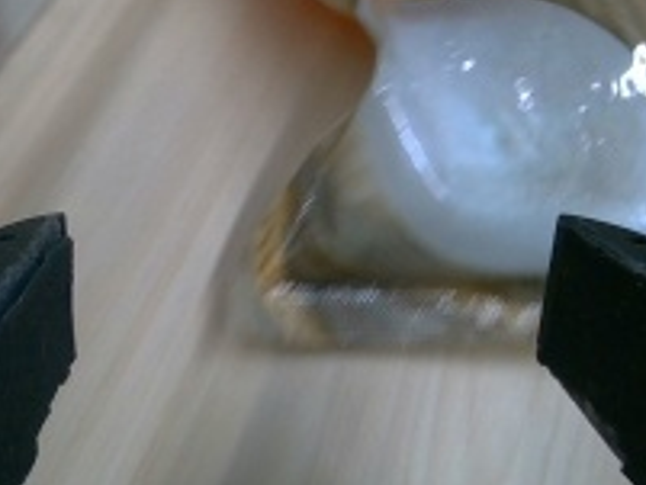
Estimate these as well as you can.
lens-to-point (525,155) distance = 16.3 cm.
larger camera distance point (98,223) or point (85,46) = Point (85,46).
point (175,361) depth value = 14.9 cm.
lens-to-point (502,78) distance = 16.7 cm.
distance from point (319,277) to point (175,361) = 3.9 cm.
